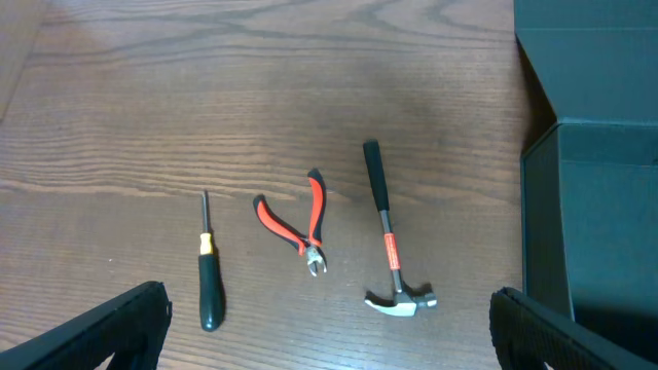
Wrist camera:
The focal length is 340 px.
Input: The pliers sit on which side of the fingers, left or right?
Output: left
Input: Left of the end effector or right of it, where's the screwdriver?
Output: left
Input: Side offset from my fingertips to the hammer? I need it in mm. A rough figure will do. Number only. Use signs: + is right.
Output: 74
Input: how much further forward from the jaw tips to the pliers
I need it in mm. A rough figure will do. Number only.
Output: 216
